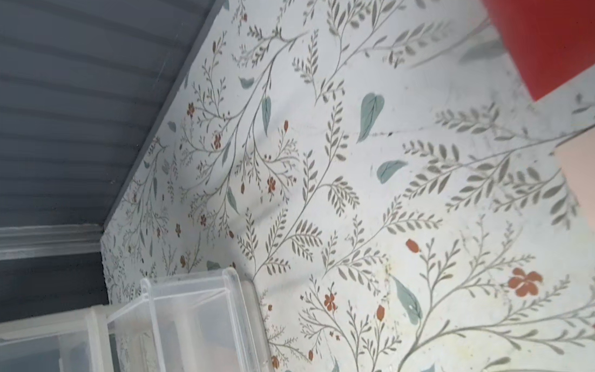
How far does the camera sit from pixel (190, 21) (centimetres)? Answer: 45.3 cm
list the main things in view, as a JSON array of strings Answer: ["white surface with a leaf and flower print", "grey ribbed panel", "clear plastic container", "red flat item", "pale pink flat item"]
camera to pixel (226, 208) longer than camera to pixel (382, 275)? Answer: yes
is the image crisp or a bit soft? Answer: a bit soft and hazy
How far does pixel (58, 160) lie from the point of view of this shot (centimetres)? Answer: 60.2 cm
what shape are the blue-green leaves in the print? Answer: They're teardrop-shaped, tapering to a point.
camera to the spot at (371, 167) longer than camera to pixel (223, 103)? Answer: no
